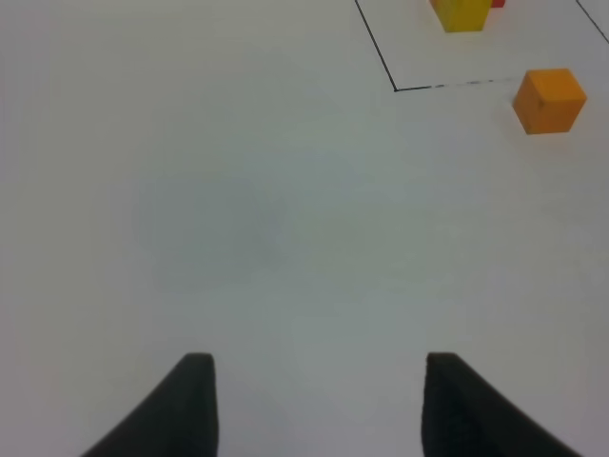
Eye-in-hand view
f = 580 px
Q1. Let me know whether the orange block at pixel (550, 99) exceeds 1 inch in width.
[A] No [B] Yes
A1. B

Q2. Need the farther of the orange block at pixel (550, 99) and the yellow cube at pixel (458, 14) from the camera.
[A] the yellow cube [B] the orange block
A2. A

